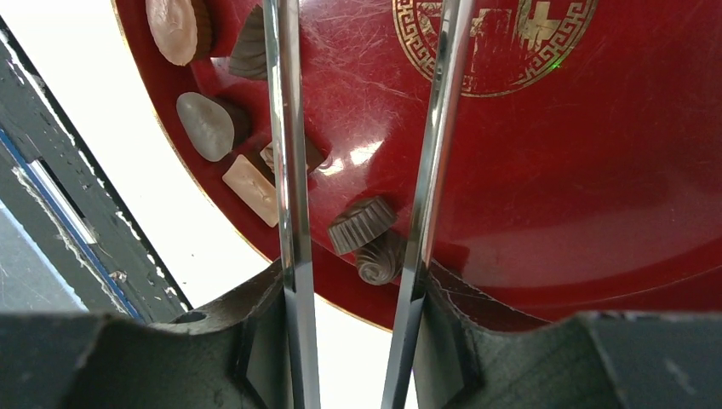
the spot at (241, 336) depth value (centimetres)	6.2
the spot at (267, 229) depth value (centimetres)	19.3
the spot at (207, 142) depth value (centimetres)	17.7
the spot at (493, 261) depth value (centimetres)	17.8
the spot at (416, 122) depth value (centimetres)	15.8
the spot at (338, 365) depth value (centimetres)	25.4
